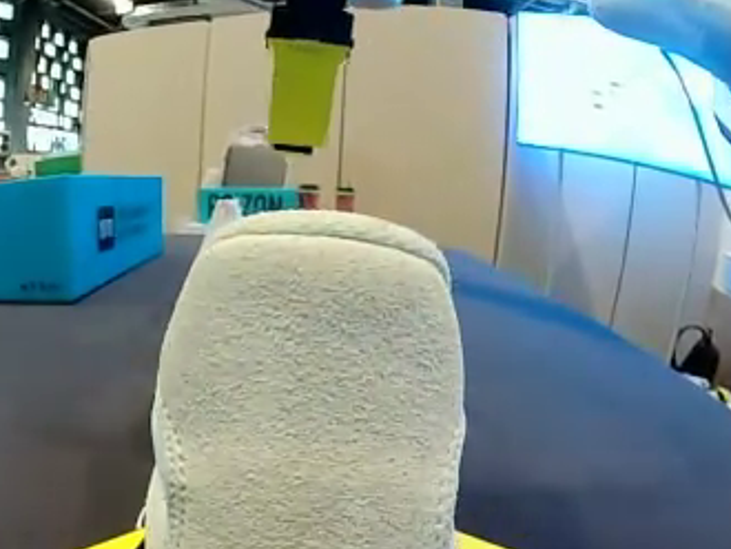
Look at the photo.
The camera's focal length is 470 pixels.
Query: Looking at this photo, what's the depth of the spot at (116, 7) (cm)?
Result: about 522.4 cm
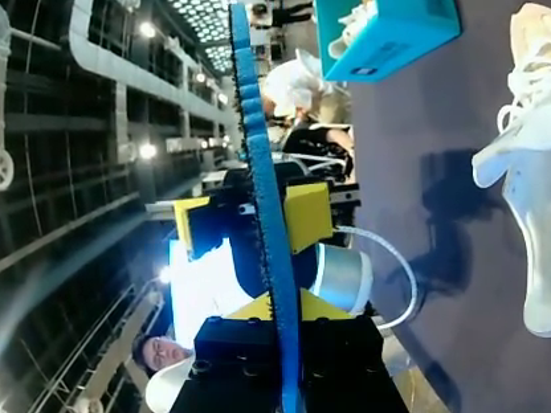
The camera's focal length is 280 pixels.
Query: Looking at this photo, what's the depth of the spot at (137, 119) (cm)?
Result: about 654.1 cm
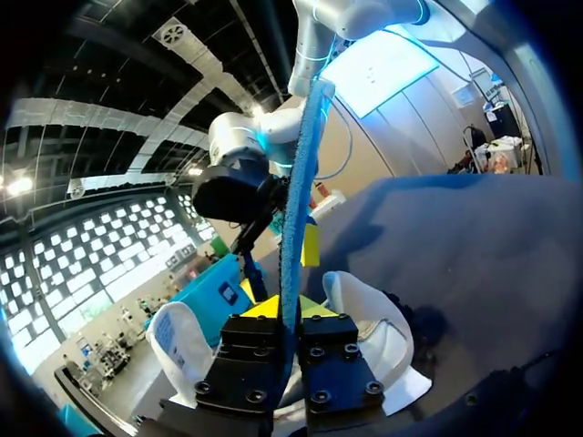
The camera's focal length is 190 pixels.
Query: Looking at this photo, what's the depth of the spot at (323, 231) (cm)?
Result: about 71.0 cm
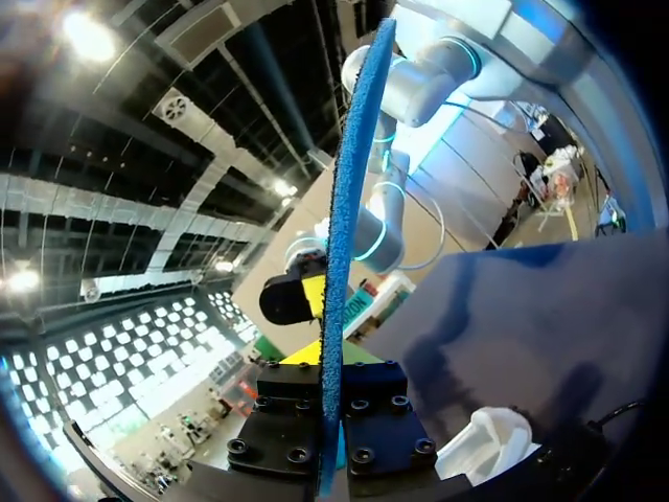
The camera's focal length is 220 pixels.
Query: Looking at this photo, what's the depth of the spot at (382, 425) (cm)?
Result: about 5.4 cm
